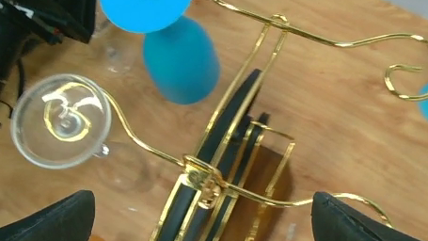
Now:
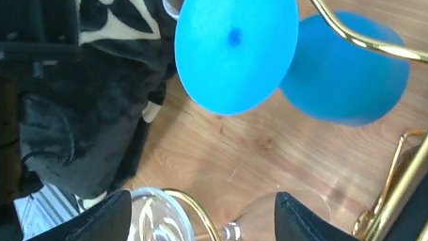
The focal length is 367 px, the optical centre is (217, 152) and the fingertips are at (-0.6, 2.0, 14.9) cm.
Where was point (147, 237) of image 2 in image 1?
[54, 118]
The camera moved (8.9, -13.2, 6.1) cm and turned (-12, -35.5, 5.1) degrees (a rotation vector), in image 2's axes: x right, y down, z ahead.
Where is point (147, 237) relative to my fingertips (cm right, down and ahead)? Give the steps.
Same point in image 1: (54, 118)
Lens distortion: small
With the camera's turn undone = (54, 118) rotated by (12, 35.5, -5.1) degrees = (285, 45)
Disparity in y = 45 − 237 = -192 px
Pixels from centre = 45 − 152 = -107 px
Depth = (focal length × move down − pixels from centre × move ahead) / disparity = (367 × (-13.2) − (-107) × 6.1) / (-192) = (-4844.4 − (-652.7)) / (-192) = -4191.7 / (-192) = 21.8 cm
Right of the camera = (x − centre x) × depth / focal length = (147 − 217) × 21.8 / 367 = -4.2 cm
Down from the camera = (y − centre y) × depth / focal length = (237 − 152) × 21.8 / 367 = 5.0 cm
From the fingertips = (right, down, depth) − fingertips = (-4.2, 5.0, 21.8) − (-0.6, 2.0, 14.9) = (-3.6, 3.0, 6.9) cm
Between the fingers? no
